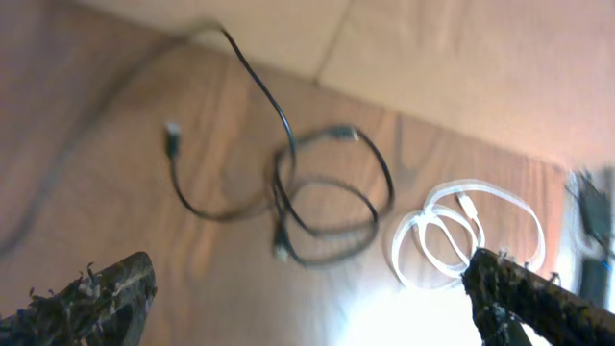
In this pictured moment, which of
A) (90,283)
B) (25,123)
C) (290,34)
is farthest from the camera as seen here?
(25,123)

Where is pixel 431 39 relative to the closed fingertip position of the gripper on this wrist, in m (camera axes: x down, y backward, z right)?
(-0.154, -0.186, 0.116)

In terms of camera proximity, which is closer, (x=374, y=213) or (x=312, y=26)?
(x=312, y=26)

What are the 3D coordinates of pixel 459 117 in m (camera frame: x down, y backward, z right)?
(-0.069, -0.399, 0.200)

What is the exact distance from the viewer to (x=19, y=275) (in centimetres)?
32.9

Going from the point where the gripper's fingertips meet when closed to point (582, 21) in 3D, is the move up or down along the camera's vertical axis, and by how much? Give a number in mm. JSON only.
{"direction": "up", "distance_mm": 142}

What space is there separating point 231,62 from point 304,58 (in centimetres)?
10.4

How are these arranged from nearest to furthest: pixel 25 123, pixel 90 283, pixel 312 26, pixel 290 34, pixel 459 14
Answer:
1. pixel 90 283
2. pixel 459 14
3. pixel 312 26
4. pixel 290 34
5. pixel 25 123

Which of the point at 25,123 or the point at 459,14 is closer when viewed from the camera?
the point at 459,14

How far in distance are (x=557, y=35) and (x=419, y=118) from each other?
0.649 feet

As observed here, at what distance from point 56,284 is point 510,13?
49.6 cm

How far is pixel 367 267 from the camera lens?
1.259 ft

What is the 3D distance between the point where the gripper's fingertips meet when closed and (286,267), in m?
0.287

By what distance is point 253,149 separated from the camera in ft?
1.279

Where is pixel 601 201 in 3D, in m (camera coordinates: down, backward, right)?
(0.043, -0.449, 0.431)

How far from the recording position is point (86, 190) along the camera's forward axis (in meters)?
0.354

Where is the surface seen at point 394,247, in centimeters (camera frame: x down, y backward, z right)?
(9.6, -39.3, 11.4)

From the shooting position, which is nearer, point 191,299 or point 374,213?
point 191,299

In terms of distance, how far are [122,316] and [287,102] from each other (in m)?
0.352

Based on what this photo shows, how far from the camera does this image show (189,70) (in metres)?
0.396

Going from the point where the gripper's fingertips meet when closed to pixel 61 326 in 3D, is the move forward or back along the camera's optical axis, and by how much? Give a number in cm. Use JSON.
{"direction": "back", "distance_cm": 3.5}

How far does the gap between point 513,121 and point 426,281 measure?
22.2cm

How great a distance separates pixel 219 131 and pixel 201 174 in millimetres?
58

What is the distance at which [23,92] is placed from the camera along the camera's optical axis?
36.3 centimetres

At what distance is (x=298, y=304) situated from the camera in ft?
1.196

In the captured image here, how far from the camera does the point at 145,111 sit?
0.379m

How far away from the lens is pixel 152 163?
0.369 meters
